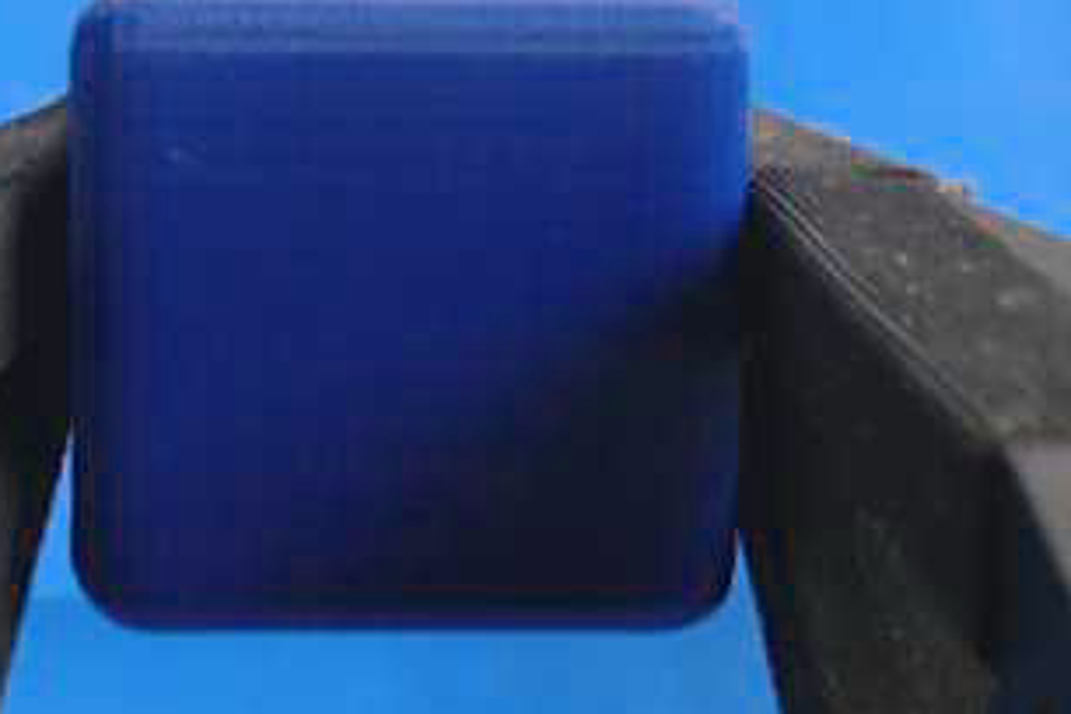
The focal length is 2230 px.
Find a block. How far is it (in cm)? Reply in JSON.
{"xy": [404, 292], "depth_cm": 13.7}
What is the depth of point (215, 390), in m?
0.14
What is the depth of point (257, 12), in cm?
13.5
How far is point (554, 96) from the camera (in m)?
0.14
